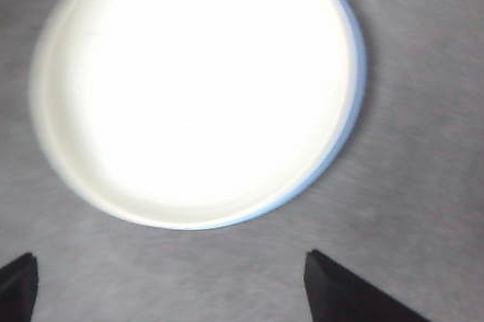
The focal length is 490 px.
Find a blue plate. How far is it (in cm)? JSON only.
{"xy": [350, 92], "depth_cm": 30.2}
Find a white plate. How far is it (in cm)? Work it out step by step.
Position in the image: (195, 77)
Opposite edges: (30, 81), (365, 81)
Size in pixels = 365 - 30 = 335 px
Real size: about 24.2 cm
Depth = focal length * real size / size in pixels = 490 * 24.2 / 335 = 35.4 cm
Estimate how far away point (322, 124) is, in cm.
30.7
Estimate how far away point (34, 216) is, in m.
0.352
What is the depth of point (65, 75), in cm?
36.6
